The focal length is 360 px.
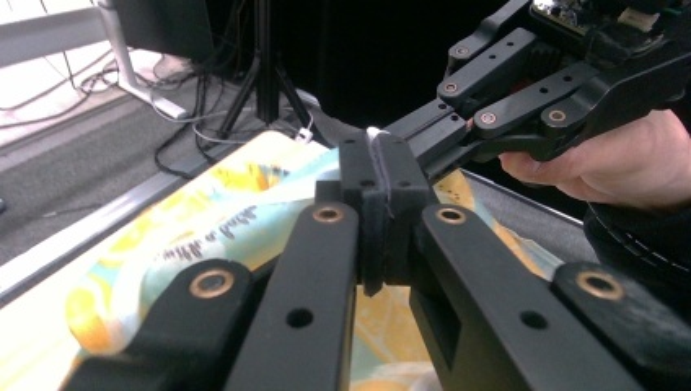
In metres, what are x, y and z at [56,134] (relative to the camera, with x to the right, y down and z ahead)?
(-1.195, -0.253, 1.448)

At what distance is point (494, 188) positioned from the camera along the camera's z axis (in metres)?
1.597

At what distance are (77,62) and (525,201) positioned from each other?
2283 millimetres

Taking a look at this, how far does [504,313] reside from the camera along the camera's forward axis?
0.055m

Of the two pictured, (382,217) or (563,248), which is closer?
(382,217)

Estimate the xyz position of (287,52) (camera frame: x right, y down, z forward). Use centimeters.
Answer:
(-26.2, -64.4, 159.3)

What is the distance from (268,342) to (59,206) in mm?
1523

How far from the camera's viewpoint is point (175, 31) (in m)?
1.660

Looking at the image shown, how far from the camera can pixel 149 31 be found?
5.403 feet

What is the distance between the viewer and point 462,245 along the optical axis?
7.1 cm

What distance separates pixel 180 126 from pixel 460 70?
1.702 metres

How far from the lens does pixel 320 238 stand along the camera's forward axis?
0.073m

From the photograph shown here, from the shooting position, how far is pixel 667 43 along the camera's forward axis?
135 millimetres

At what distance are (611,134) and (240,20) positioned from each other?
1.828 m

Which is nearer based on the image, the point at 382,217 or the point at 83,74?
the point at 382,217

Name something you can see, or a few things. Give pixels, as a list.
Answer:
- bag [202,237]

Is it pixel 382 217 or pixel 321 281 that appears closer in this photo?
pixel 321 281

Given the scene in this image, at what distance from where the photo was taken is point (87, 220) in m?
1.187
